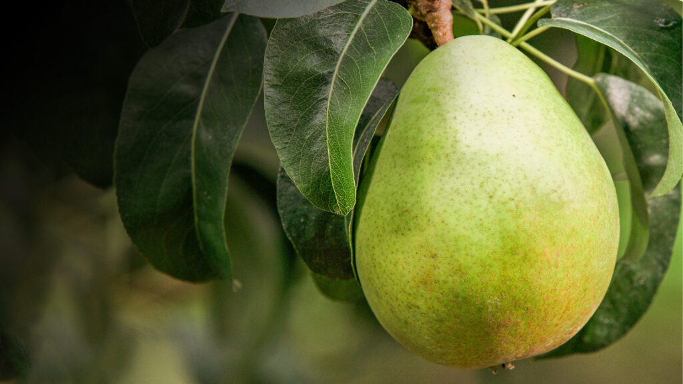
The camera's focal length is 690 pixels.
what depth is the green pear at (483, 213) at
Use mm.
I'd say 164 mm.

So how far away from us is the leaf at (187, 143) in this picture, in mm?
226 mm or so.

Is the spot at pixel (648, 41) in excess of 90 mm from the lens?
yes

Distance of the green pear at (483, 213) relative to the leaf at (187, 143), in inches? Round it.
Just about 4 in.

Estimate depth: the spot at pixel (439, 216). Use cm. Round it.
I'd say 17 cm.

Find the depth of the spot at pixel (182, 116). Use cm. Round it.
Roughly 23 cm.

